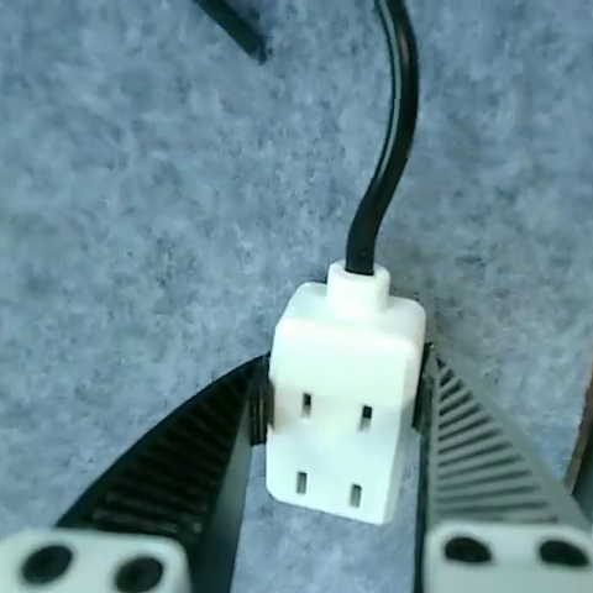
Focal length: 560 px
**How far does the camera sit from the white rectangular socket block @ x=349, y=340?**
120mm

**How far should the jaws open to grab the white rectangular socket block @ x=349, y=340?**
33mm

